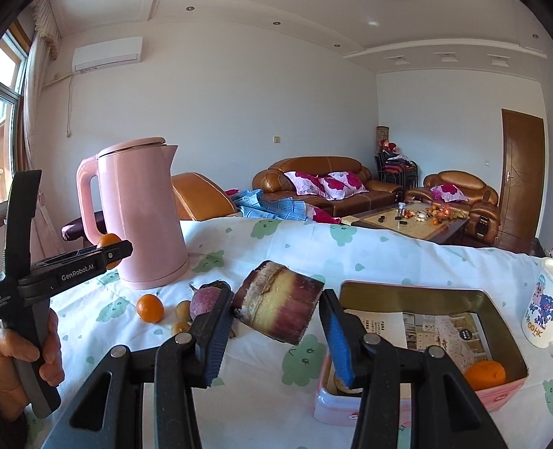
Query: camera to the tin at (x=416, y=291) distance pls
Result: Roughly 21.9 cm.
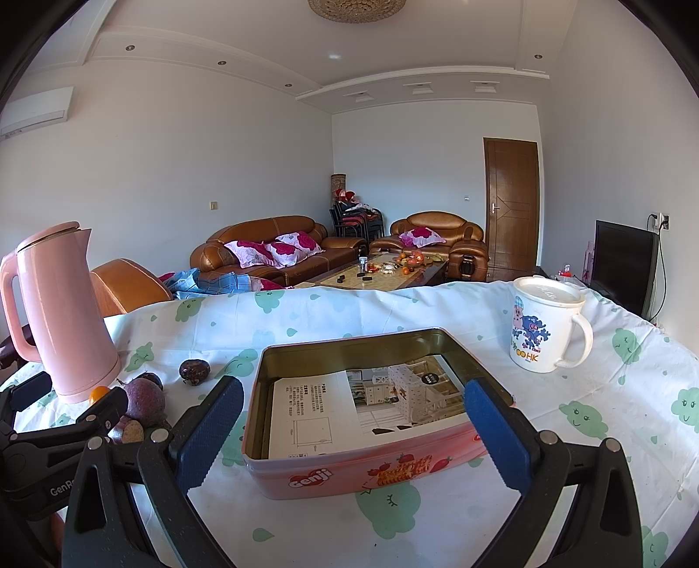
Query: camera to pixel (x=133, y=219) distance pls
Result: Roughly 174.3 cm.
